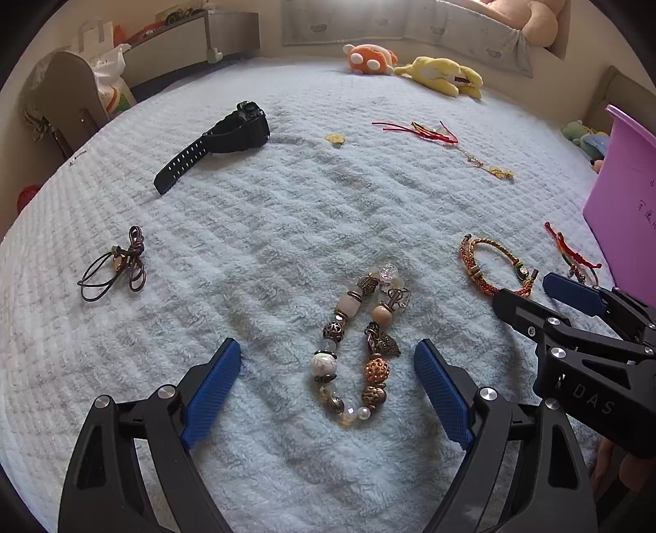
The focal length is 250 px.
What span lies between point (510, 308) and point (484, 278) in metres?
0.03

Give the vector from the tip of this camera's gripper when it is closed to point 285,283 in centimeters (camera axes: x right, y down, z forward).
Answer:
(-2.2, -3.0, 0.2)

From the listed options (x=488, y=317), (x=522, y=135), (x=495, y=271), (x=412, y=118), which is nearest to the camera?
(x=488, y=317)

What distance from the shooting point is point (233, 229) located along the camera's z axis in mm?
157

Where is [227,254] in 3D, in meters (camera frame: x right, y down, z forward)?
(-0.061, -0.012, 0.144)

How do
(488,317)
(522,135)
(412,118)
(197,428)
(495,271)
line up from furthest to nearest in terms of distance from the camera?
(522,135)
(412,118)
(495,271)
(488,317)
(197,428)

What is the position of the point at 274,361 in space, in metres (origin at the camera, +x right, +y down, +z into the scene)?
(-0.025, 0.040, 0.108)

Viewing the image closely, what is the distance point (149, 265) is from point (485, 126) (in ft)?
1.75

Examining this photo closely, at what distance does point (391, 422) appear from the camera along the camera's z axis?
9.4 centimetres

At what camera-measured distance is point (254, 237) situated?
0.500ft

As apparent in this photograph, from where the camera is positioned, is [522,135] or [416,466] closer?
[416,466]

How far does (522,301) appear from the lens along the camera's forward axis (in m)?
0.10

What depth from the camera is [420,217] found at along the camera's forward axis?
16.7cm

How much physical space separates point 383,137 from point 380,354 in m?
0.24

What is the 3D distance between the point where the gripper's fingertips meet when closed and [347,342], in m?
0.02

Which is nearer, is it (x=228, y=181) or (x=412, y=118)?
(x=228, y=181)

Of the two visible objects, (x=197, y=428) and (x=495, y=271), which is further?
(x=495, y=271)

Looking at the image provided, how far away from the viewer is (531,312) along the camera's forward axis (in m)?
0.10

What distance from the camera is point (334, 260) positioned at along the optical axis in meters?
0.14

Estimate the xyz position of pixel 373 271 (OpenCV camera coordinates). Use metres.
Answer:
(0.025, -0.002, 0.138)

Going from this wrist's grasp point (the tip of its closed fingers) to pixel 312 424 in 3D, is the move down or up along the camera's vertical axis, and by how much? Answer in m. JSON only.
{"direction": "down", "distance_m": 0.028}

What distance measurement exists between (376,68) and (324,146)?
0.53m

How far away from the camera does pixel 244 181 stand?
0.19 m

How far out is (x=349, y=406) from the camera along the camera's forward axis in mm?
98

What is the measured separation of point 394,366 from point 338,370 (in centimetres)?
2.6

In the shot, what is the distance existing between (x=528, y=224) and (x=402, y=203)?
135 millimetres

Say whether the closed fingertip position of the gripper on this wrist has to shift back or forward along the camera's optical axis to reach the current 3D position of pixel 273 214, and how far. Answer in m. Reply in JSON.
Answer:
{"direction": "forward", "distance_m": 0.034}
